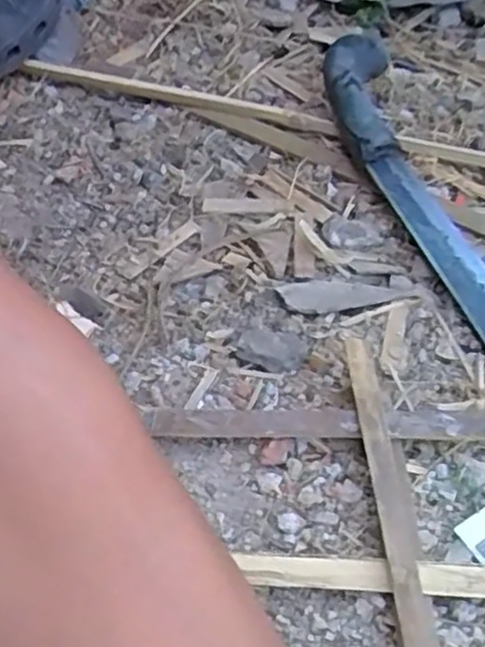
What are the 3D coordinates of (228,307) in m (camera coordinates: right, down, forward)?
(-0.010, -0.011, 0.528)

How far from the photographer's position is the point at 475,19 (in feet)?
2.593

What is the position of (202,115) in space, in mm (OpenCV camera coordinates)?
(-35, -182, 651)

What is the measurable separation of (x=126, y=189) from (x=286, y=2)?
344 millimetres

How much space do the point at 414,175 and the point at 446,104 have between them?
11.7cm

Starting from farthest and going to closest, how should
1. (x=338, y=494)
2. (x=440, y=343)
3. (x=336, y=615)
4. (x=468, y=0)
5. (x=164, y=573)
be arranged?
(x=468, y=0) → (x=440, y=343) → (x=338, y=494) → (x=336, y=615) → (x=164, y=573)

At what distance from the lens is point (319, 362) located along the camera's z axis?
0.488 metres

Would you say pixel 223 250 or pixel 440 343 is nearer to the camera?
pixel 440 343

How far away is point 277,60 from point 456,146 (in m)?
0.200

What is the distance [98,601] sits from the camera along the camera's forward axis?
0.201 m

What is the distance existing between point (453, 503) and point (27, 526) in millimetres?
286

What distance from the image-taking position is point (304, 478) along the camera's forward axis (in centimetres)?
42.7

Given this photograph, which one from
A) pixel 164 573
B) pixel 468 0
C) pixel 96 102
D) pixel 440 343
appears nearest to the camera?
pixel 164 573

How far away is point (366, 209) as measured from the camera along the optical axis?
0.579 metres

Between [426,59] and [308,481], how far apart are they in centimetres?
47.5

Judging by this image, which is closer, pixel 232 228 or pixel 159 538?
pixel 159 538

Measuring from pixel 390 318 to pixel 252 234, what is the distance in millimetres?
127

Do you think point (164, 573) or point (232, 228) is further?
point (232, 228)

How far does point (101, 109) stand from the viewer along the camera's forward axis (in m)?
0.666

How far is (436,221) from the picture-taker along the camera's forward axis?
0.548m

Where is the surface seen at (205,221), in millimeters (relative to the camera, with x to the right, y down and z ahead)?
(-28, -80, 578)

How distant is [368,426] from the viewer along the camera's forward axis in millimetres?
414

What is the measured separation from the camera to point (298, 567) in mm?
374
